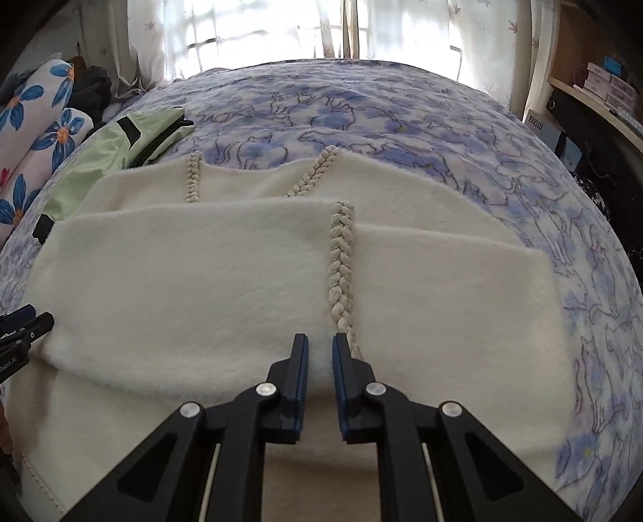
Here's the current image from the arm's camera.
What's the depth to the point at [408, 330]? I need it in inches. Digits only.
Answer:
5.6
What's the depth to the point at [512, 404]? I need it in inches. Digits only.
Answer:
4.1
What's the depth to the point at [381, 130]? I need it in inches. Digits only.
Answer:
13.3
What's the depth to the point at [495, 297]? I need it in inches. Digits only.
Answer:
6.1
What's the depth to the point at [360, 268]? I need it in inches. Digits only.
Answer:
6.6
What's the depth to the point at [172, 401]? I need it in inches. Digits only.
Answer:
4.1
